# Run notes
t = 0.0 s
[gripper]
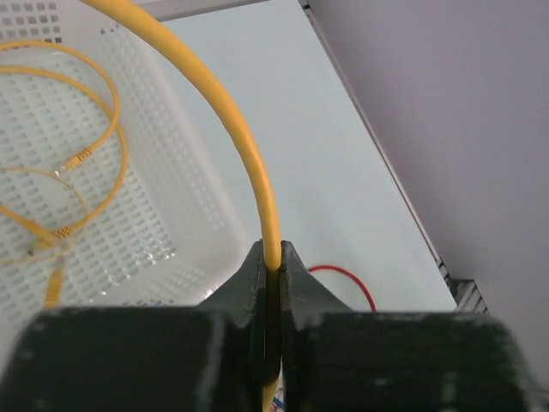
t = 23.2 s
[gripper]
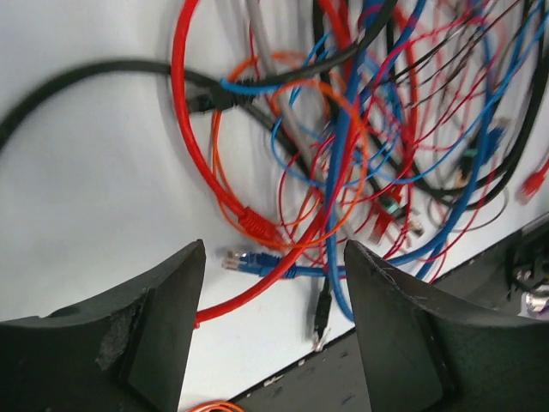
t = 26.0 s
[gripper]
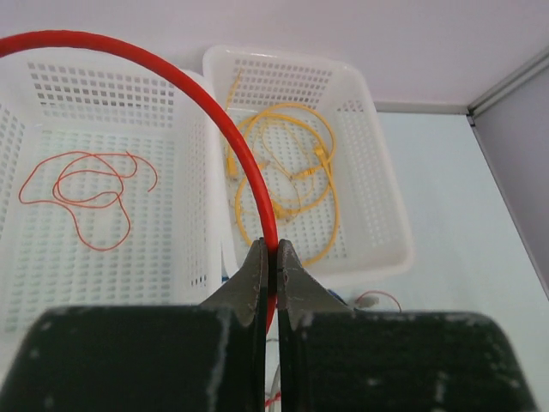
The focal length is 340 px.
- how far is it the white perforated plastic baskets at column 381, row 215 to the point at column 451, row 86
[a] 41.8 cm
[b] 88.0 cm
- [a]
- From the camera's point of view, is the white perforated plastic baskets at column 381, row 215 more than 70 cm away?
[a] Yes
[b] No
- [b]
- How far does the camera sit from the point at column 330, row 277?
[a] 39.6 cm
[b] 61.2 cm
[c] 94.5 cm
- [a]
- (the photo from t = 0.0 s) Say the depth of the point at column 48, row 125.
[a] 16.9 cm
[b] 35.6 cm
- [b]
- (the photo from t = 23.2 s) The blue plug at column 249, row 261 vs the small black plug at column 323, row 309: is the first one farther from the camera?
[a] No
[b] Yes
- [a]
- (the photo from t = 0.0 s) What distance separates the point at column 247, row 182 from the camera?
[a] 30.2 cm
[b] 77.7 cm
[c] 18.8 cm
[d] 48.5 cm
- [d]
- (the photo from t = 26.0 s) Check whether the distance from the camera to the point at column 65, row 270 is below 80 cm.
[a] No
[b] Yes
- [b]
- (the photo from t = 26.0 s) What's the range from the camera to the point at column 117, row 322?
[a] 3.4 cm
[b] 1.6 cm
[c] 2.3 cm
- [a]
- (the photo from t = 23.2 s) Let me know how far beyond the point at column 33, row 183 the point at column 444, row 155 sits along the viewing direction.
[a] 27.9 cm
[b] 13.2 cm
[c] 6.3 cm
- [b]
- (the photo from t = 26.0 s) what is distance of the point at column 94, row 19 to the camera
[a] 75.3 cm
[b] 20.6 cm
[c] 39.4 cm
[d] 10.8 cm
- [c]
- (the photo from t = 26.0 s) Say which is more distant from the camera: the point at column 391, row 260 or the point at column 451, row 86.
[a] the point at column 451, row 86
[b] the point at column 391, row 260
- [a]
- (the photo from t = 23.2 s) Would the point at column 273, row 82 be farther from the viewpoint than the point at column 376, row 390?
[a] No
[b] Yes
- [b]
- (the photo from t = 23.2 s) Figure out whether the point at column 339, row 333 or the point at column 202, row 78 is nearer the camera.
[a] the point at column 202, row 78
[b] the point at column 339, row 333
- [a]
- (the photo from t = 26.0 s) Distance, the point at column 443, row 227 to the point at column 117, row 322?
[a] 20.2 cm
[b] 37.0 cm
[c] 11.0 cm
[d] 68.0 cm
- [d]
